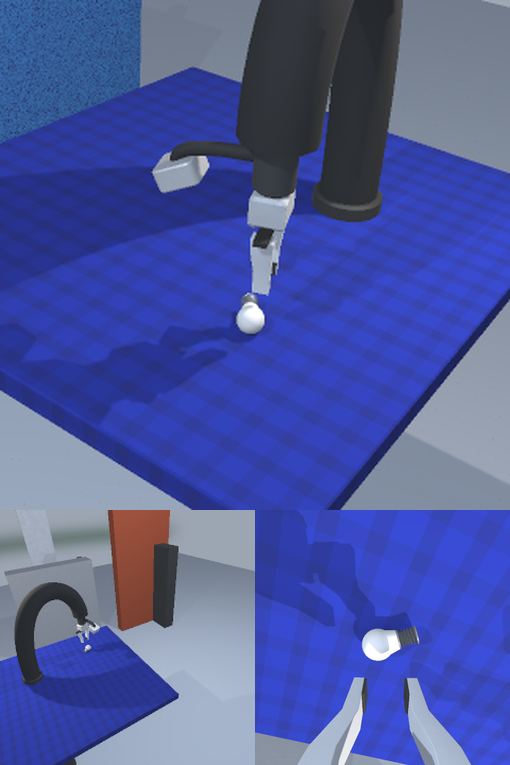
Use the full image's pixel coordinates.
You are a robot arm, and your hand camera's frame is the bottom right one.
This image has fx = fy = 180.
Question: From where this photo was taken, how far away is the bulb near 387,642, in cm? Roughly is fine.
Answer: The depth is 15 centimetres.

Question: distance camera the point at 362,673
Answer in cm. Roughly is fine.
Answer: Roughly 19 centimetres.

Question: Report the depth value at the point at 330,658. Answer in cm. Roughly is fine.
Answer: That's 18 centimetres.

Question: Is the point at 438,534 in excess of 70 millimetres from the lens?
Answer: yes

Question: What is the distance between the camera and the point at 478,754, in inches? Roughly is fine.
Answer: 10 inches or so.

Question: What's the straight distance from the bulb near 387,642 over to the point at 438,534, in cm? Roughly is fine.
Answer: About 9 centimetres, straight-line.

